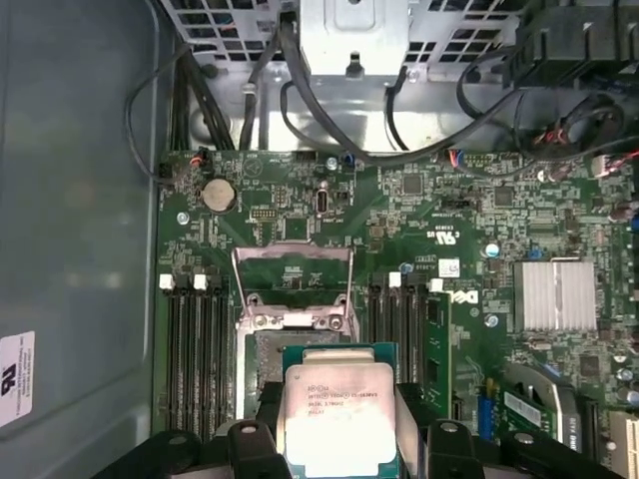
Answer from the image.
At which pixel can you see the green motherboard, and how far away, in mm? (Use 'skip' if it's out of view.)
x=448, y=200, 246 mm

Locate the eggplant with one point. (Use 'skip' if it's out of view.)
skip

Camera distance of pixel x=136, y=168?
Depth: 227 mm.

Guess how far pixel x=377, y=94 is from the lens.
Estimated at 270 mm.

